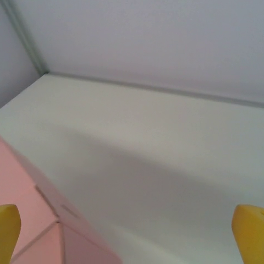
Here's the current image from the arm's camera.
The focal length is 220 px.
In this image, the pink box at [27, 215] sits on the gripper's left.
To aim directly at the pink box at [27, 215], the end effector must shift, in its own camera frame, down.
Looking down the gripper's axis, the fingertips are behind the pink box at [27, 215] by 4 cm.
